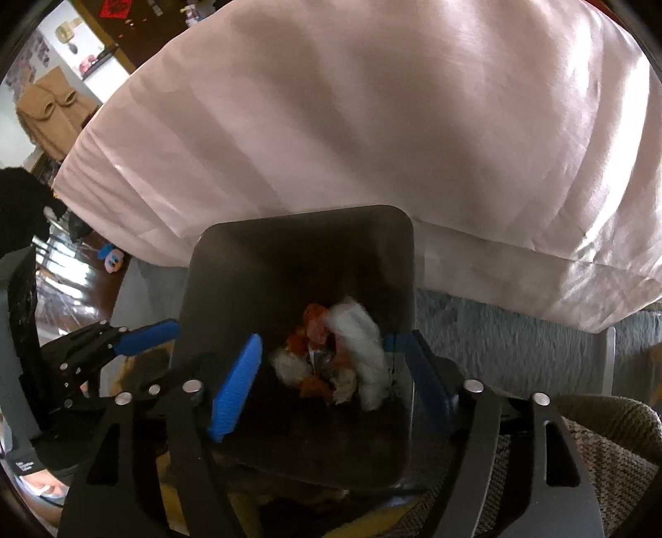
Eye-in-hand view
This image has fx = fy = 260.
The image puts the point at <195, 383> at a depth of 7.5 cm.
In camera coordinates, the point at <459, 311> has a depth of 33.4 cm.
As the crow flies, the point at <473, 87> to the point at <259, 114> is 10.9 cm.
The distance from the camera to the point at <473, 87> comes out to 7.1 cm.
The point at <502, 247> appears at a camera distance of 15.5 cm.
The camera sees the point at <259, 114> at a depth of 11.8 cm.
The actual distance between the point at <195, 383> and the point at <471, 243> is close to 19.0 cm.
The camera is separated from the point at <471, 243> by 16.9 cm.
